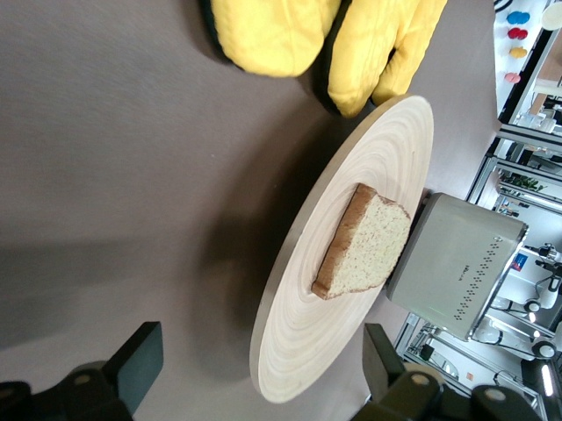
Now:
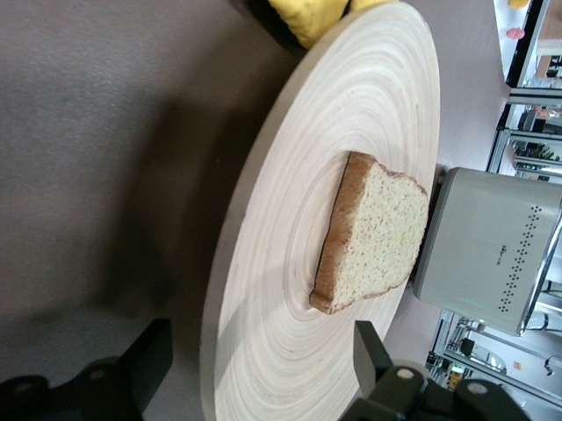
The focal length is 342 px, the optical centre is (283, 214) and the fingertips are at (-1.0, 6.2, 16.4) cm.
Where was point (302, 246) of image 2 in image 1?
[315, 248]
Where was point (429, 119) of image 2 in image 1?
[421, 162]
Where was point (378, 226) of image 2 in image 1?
[369, 240]
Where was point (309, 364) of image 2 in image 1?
[303, 334]
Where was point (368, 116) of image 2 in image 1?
[376, 159]
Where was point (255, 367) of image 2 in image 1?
[274, 329]
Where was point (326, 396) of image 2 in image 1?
[311, 360]
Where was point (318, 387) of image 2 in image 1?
[306, 353]
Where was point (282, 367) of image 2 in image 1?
[287, 333]
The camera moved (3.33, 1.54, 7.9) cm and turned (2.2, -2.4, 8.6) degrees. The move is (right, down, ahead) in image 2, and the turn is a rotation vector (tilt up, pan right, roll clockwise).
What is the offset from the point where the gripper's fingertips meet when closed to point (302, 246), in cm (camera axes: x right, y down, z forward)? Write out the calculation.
In image 1: (315, 248)
Lens distortion: small
With the camera's turn undone = (315, 248) rotated by (-2.2, 2.4, -8.6) degrees = (335, 255)
Shift in x = 335 − 302 = 33 px
Pixels from centre = 335 − 283 = 52 px
Depth = (focal length × move right − pixels from centre × move ahead) ÷ shift = (342 × 3.33 − 52 × 7.9) ÷ 33 = (1138.86 − 410.8) ÷ 33 = 728.06 ÷ 33 = 22.1 cm
Right of the camera = (x − centre x) × depth ÷ focal length = (302 − 283) × 22.1 ÷ 342 = 1.2 cm
Down from the camera = (y − centre y) × depth ÷ focal length = (246 − 214) × 22.1 ÷ 342 = 2.1 cm
From the fingertips = (right, down, depth) − fingertips = (1.2, 2.1, 22.1) − (-1.0, 6.2, 16.4) = (2.2, -4.1, 5.7) cm
Would the fingertips close on that exact spot? no
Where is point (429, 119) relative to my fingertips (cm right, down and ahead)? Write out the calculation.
In image 1: (421, 162)
Lens distortion: small
With the camera's turn undone = (421, 162) rotated by (-2.2, 2.4, -8.6) degrees = (428, 153)
Shift in y = 153 − 119 = 34 px
Pixels from centre = 153 − 214 = -61 px
Depth = (focal length × move down − pixels from centre × move ahead) ÷ shift = (342 × 1.54 − (-61) × 7.9) ÷ 34 = (526.68 − (-481.9)) ÷ 34 = 1008.58 ÷ 34 = 29.7 cm
Right of the camera = (x − centre x) × depth ÷ focal length = (429 − 283) × 29.7 ÷ 342 = 12.7 cm
Down from the camera = (y − centre y) × depth ÷ focal length = (119 − 214) × 29.7 ÷ 342 = -8.2 cm
From the fingertips = (right, down, depth) − fingertips = (12.7, -8.2, 29.7) − (-1.0, 6.2, 16.4) = (13.7, -14.4, 13.3) cm
Would the fingertips close on that exact spot? no
